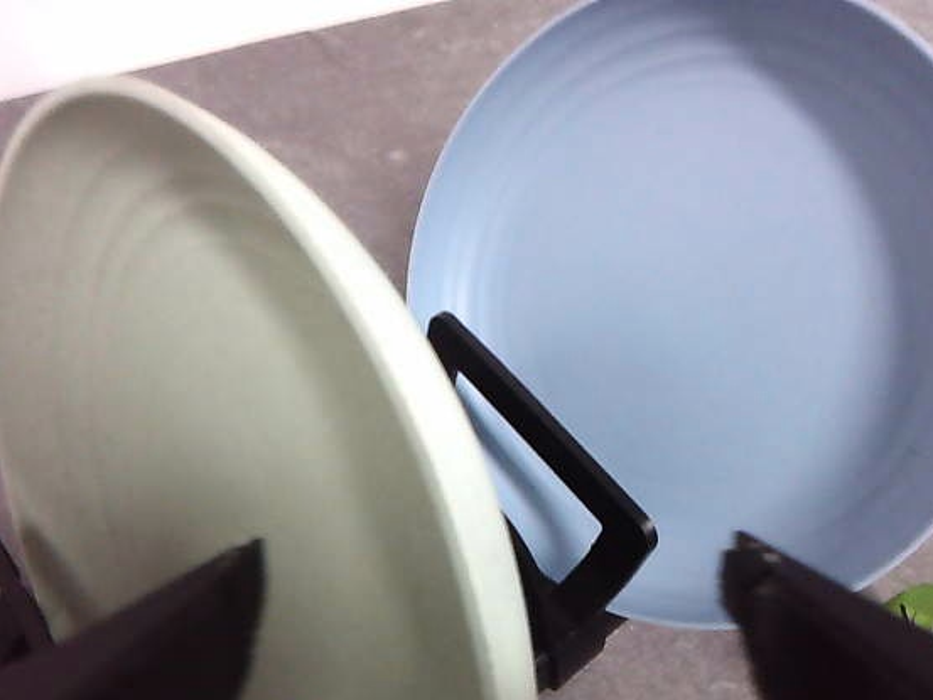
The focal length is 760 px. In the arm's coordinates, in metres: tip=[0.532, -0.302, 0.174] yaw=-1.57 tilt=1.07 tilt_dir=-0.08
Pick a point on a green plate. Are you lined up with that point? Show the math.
Green plate: at (248, 491)
Spot straight below the gripper: (496, 560)
Error right in the image ≈ -0.051 m
Error up in the image ≈ 0.029 m
Image right, in the arm's axes = (cos(yaw), sin(yaw)) = (cos(-1.57), sin(-1.57)) = (0.001, -1.000)
Image up, in the arm's axes = (-sin(yaw), cos(yaw)) = (1.000, 0.001)
Move = error right × image right + error up × image up = -0.051 × (0.001, -1.000) + 0.029 × (1.000, 0.001) = (0.029, 0.051) m
New position = tip + move = (0.532, -0.302) + (0.029, 0.051) = (0.561, -0.251) m
Distance to move = √(0.029² + 0.051²) = 0.059 m
Lined up (within 0.02 m)? 0.059 ≥ 0.02, so no
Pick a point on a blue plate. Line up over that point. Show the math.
Blue plate: at (738, 285)
Spot straight below the gripper: (496, 560)
Error right in the image ≈ 0.087 m
Error up in the image ≈ 0.130 m
Image right, in the arm's axes = (cos(yaw), sin(yaw)) = (cos(-1.57), sin(-1.57)) = (0.001, -1.000)
Image up, in the arm's axes = (-sin(yaw), cos(yaw)) = (1.000, 0.001)
Move = error right × image right + error up × image up = 0.087 × (0.001, -1.000) + 0.130 × (1.000, 0.001) = (0.130, -0.087) m
New position = tip + move = (0.532, -0.302) + (0.130, -0.087) = (0.662, -0.389) m
Distance to move = √(0.130² + (-0.087)²) = 0.156 m
Lined up to begin with (within 0.02 m)? 0.156 ≥ 0.02, so no
